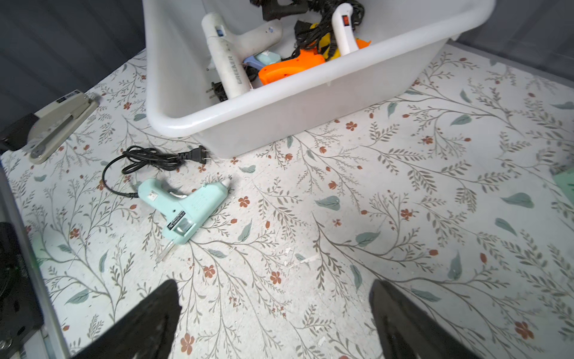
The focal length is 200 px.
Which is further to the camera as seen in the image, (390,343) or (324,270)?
(324,270)

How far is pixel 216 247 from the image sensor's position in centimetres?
27.6

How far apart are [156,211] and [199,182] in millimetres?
76

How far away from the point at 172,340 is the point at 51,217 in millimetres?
410

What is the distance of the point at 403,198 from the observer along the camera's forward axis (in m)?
0.266

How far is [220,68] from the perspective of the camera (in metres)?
0.325

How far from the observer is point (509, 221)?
0.783 ft

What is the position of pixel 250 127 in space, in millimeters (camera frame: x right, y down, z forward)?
(-35, -58, 259)

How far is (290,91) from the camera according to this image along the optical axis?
212 millimetres

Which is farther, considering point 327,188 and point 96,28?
point 96,28

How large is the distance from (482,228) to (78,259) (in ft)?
1.793

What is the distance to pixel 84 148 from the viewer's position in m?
0.384

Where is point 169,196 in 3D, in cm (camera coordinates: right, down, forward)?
(-15.9, 2.7, 29.6)

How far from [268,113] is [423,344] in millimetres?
224

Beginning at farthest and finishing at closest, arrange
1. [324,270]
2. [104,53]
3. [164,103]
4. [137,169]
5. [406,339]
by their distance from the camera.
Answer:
[104,53] → [137,169] → [324,270] → [164,103] → [406,339]

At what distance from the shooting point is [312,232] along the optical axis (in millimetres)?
266

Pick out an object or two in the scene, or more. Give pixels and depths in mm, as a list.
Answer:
- storage box (310, 118): 290 mm
- counter (404, 201): 264 mm

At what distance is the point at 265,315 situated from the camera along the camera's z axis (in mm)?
236
